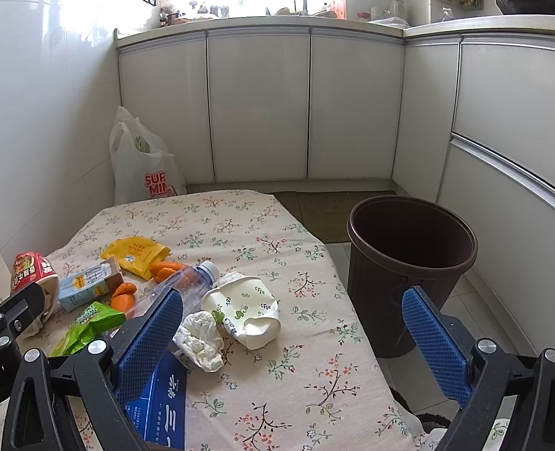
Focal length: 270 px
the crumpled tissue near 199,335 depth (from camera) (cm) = 29
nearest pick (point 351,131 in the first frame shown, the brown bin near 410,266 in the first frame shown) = brown bin near 410,266 in the first frame shown
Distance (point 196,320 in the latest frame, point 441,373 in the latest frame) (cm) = 28
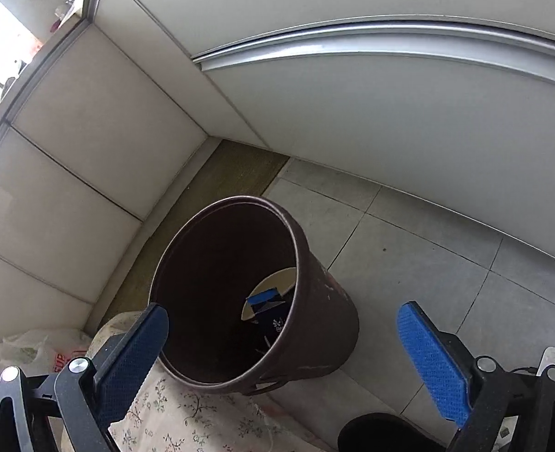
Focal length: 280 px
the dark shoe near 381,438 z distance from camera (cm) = 32
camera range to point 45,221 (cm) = 71
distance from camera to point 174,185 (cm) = 101
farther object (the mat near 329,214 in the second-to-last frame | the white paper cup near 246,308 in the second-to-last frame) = mat
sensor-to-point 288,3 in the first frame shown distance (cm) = 108
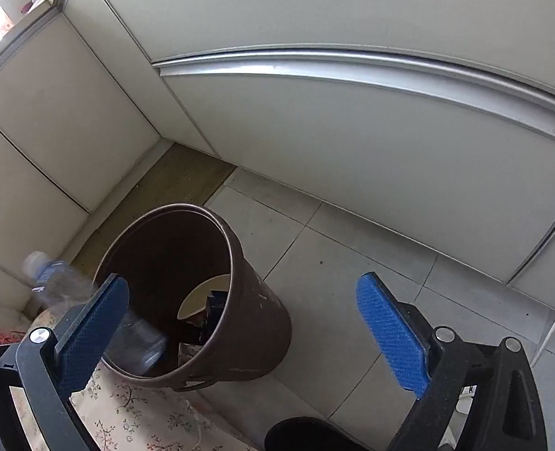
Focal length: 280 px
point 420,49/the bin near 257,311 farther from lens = bin near 257,311
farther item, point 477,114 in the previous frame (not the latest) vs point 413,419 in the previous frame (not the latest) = point 413,419 in the previous frame (not the latest)
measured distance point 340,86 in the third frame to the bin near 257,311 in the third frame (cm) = 29
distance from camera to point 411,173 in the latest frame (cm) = 32
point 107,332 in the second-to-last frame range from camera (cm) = 49
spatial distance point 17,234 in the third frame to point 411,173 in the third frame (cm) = 112
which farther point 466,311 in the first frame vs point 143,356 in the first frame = point 466,311 in the first frame
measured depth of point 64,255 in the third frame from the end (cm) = 44
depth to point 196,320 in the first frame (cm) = 29
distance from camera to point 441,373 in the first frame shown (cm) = 7
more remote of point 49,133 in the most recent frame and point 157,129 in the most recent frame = point 157,129 in the most recent frame
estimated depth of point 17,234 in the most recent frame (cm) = 67
